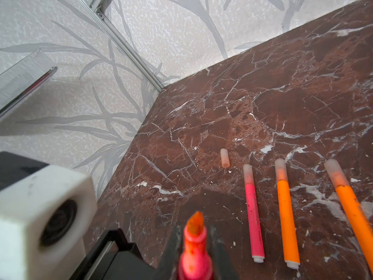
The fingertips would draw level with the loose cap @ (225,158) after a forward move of 20.9 cm.
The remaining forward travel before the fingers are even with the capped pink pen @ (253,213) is 10.0 cm.
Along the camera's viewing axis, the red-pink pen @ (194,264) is 6.3 cm out.
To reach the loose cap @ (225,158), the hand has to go right.
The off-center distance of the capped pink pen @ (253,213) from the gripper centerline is 9.2 cm right.
